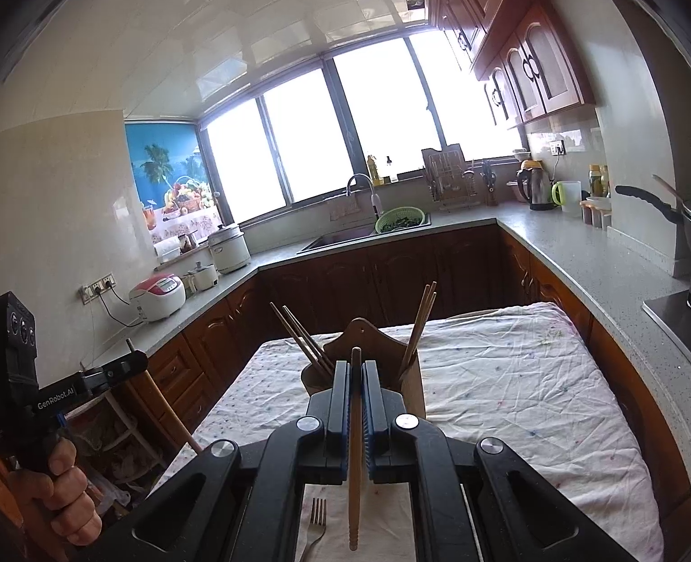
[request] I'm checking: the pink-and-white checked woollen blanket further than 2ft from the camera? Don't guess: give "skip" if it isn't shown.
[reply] skip
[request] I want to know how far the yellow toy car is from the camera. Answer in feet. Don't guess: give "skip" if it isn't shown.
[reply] skip
[request] Can you see the kettle?
[reply] Yes.
[request] distance between the green colander at pixel (401, 220) and the spot at pixel (192, 266)? Answer in feet. Don't guess: give "skip" if it isn't shown.
[reply] As the crow flies, the green colander at pixel (401, 220) to the spot at pixel (192, 266) is 4.9ft.
[request] Which is closer to the camera if you compare the wooden utensil holder and the spot at pixel (541, 291)? Don't guess: give "skip" if it isn't shown.
[reply] Comparing the wooden utensil holder with the spot at pixel (541, 291), the nearer to the camera is the wooden utensil holder.
